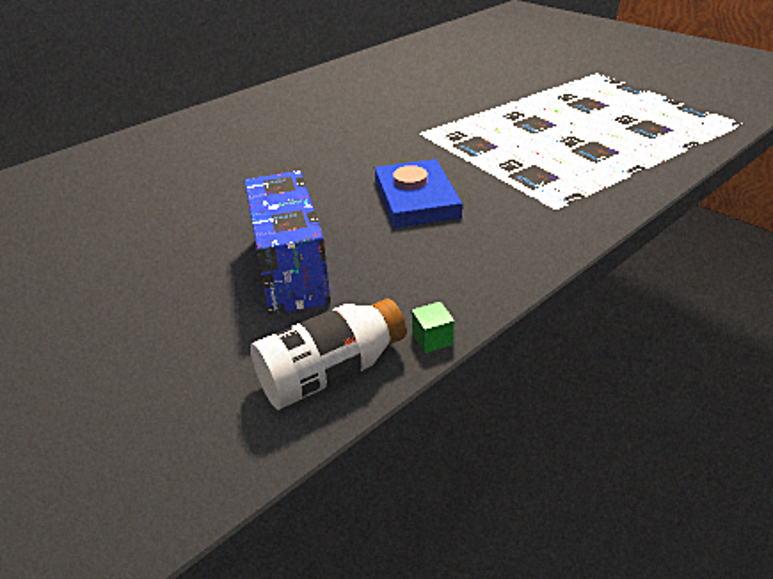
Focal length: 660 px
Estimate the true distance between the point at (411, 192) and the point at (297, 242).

174 millimetres.

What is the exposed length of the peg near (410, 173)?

8 millimetres.

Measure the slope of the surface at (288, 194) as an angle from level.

0 deg.

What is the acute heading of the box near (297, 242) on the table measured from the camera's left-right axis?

75 deg.

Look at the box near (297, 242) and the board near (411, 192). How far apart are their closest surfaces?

75 millimetres.

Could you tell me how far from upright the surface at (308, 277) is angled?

0 deg.

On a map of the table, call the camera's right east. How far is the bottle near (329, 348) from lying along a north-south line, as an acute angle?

59 deg.

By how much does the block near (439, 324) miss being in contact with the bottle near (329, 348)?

12 millimetres.

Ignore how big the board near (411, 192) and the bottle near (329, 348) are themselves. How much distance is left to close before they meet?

137 millimetres.

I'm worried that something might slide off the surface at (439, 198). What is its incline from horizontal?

2 deg.

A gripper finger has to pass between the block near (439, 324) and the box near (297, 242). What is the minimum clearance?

71 millimetres.

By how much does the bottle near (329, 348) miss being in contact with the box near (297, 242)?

43 millimetres.

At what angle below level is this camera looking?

39 deg.

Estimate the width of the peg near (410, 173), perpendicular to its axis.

32 millimetres.

